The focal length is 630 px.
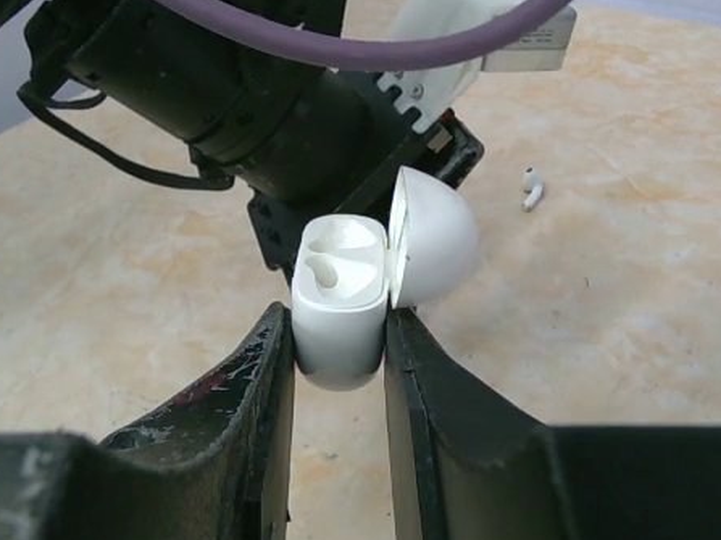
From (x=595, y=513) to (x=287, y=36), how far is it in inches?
5.00

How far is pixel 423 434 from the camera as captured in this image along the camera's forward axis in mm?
82

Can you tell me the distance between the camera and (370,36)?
2.188 feet

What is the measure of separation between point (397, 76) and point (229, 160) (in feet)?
0.247

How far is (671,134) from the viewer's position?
0.449m

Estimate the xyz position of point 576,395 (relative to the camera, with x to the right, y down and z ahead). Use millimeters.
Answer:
(106, 62, 313)

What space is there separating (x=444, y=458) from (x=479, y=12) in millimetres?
187

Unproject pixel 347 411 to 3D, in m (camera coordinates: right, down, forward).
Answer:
(-0.007, 0.073, 0.330)

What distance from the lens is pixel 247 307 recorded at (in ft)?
1.311

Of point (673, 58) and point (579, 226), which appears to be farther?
point (673, 58)

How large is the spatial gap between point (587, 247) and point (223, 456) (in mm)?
356

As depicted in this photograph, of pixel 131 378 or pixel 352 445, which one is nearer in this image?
pixel 352 445

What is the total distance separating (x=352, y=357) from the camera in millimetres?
131

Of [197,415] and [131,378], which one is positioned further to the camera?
[131,378]

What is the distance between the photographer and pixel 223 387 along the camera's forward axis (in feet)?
0.310

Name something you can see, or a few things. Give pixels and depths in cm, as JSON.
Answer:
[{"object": "white charging case", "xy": [339, 300], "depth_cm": 12.8}, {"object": "seated earbud", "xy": [323, 268], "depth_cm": 13.7}]

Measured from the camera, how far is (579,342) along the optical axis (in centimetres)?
33.5

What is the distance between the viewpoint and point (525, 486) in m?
0.045
